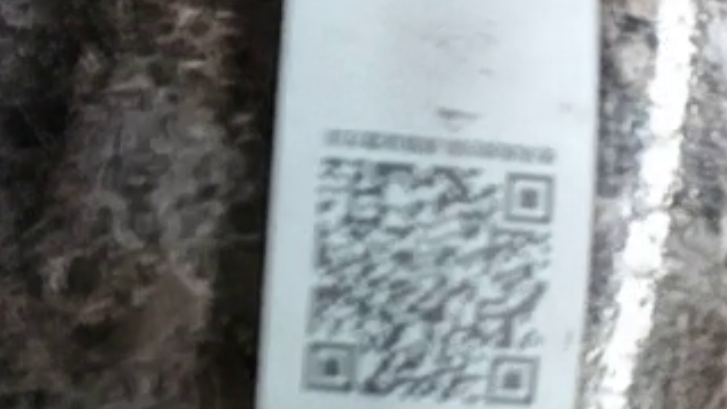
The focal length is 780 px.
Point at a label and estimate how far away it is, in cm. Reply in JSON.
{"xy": [437, 62], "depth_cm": 8.1}
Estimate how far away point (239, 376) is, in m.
0.105
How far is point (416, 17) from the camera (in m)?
0.081
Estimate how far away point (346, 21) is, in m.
0.082
